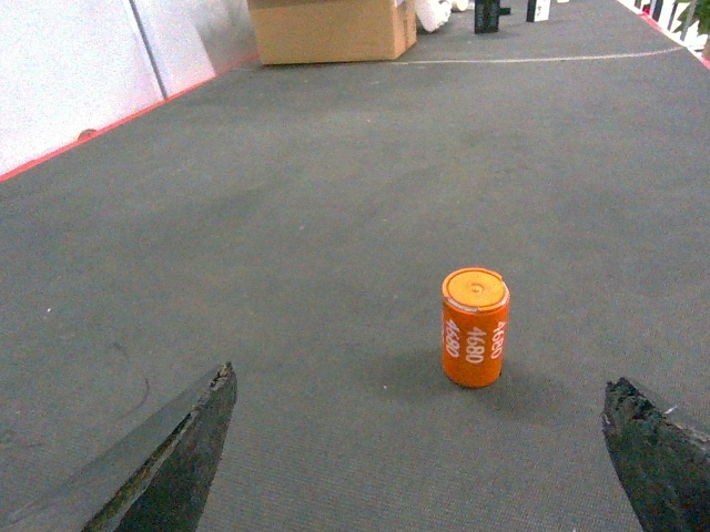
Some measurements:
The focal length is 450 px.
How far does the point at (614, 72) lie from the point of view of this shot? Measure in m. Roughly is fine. approx. 0.98 m
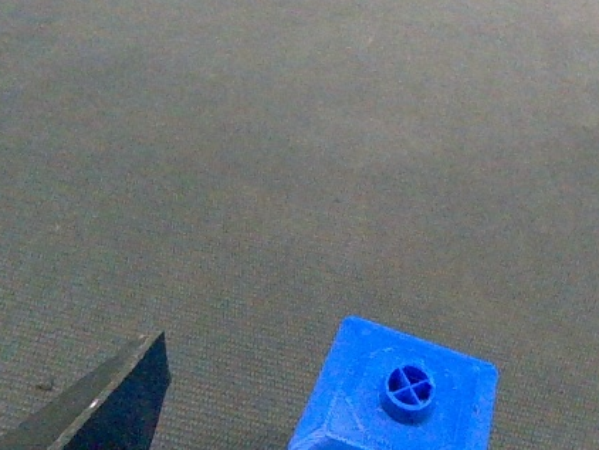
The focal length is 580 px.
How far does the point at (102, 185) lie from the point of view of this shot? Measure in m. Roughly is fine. approx. 0.31 m
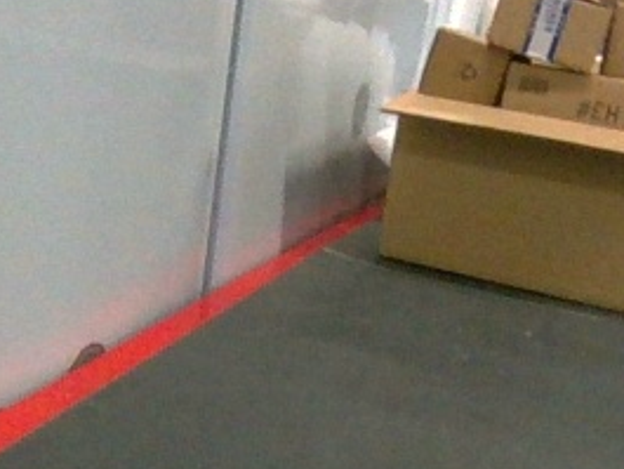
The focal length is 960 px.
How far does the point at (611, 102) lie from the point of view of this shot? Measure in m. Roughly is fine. approx. 1.36 m
